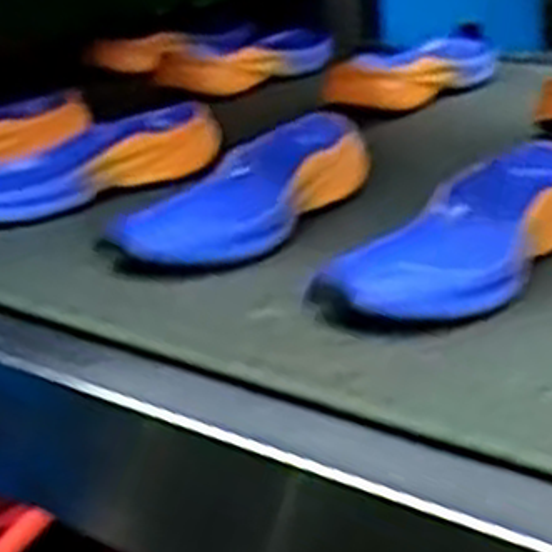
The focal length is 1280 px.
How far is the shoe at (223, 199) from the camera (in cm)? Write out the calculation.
Edge pixels: (135, 263), (357, 128)
Physical size across the line of sight ≈ 16.5 cm
Size in the image = √((357 - 135)² + (263 - 128)²) = 260 px
Depth = focal length × physical size / size in the image = 1280 × 16.5 / 260 = 81.2 cm
